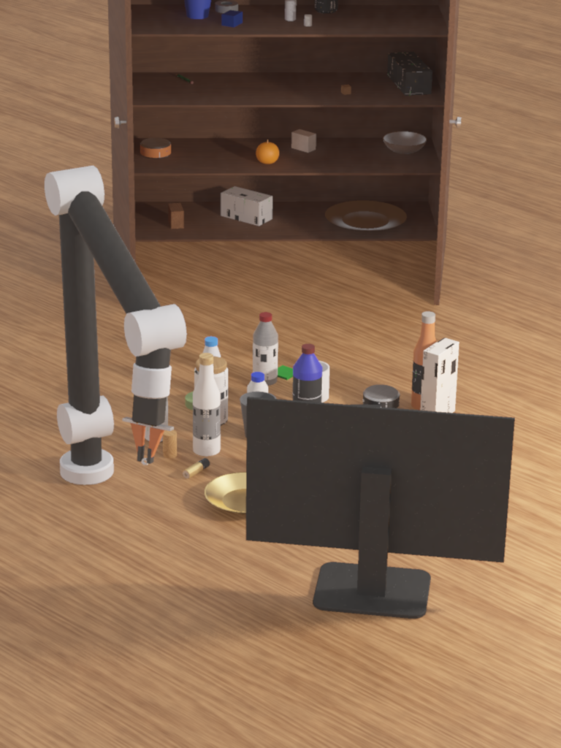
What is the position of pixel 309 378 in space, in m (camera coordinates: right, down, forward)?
(0.065, 0.011, 4.450)

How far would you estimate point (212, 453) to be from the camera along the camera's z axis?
14.246ft

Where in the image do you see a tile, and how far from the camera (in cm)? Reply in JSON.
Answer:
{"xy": [285, 372], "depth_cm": 470.7}

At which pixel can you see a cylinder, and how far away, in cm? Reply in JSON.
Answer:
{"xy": [169, 444], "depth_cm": 431.3}

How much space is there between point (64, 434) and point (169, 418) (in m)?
0.367

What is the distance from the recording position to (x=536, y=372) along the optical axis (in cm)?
474.1

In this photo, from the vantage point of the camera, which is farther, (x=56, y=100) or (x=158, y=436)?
(x=56, y=100)

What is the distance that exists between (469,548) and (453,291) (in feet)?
4.935

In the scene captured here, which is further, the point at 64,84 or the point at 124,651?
the point at 64,84

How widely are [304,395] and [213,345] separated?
25.5 cm

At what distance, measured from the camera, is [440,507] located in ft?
12.280

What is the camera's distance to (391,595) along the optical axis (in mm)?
3822

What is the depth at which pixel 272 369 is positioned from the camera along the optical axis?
15.240 ft

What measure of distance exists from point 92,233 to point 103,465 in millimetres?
564

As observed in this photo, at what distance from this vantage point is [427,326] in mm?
4476

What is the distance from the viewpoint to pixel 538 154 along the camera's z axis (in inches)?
241.63

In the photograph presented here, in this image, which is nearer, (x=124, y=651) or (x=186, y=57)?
(x=124, y=651)

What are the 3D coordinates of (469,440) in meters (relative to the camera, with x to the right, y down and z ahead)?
(0.352, 0.125, 3.673)

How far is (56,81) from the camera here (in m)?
6.729
